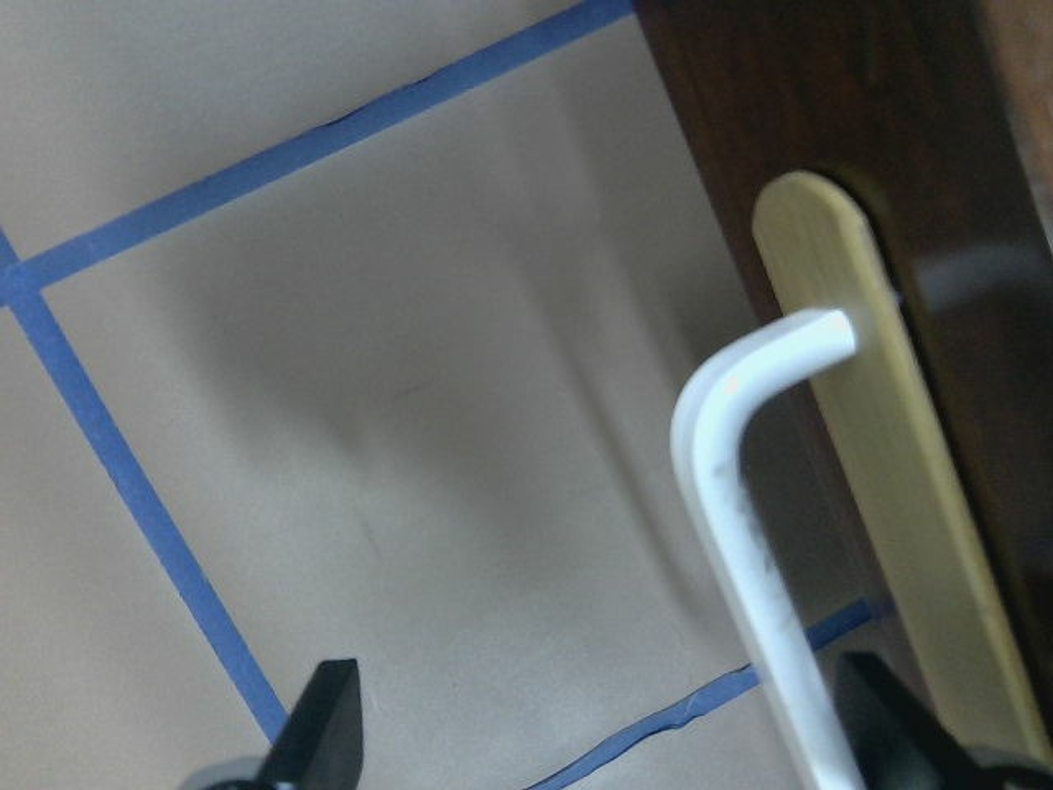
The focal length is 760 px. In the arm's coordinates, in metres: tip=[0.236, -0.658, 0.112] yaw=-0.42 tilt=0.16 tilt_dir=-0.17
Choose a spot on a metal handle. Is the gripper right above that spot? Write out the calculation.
Metal handle: at (741, 496)
Going straight down, the gripper lands at: (518, 536)
Gap right in the picture: about 0.016 m
Gap up in the picture: about 0.043 m
Picture right, in the arm's axes = (cos(yaw), sin(yaw)) = (cos(-0.42), sin(-0.42)) = (0.913, -0.408)
Picture up, in the arm's axes = (-sin(yaw), cos(yaw)) = (0.408, 0.913)
Move = gap right * picture right + gap up * picture up = 0.016 * (0.913, -0.408) + 0.043 * (0.408, 0.913) = (0.032, 0.033) m
New position = tip + move = (0.236, -0.658) + (0.032, 0.033) = (0.268, -0.625) m
Length of the move = sqrt(0.032^2 + 0.033^2) = 0.046 m
Lined up (within 0.02 m)? 0.046 >= 0.02, so no
